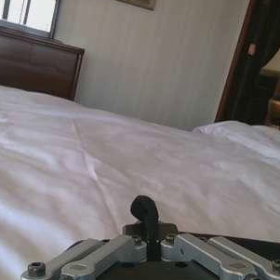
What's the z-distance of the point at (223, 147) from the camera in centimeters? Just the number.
134

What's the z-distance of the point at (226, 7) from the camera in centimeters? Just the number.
369

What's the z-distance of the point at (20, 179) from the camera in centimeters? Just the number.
55

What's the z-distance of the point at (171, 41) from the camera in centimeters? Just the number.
361

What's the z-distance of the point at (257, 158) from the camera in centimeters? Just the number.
125

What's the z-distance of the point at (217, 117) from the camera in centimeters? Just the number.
387

